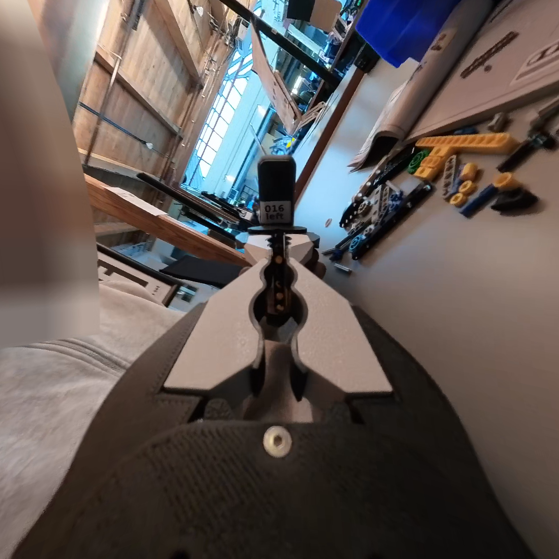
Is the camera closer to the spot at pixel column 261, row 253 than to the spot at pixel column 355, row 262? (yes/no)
yes
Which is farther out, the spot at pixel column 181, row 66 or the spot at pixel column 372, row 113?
spot at pixel column 181, row 66
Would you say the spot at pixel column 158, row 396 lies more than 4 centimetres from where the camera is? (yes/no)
yes
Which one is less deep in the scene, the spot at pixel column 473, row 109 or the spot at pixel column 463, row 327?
spot at pixel column 463, row 327
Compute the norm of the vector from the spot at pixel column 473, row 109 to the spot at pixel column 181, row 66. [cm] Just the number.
634.2
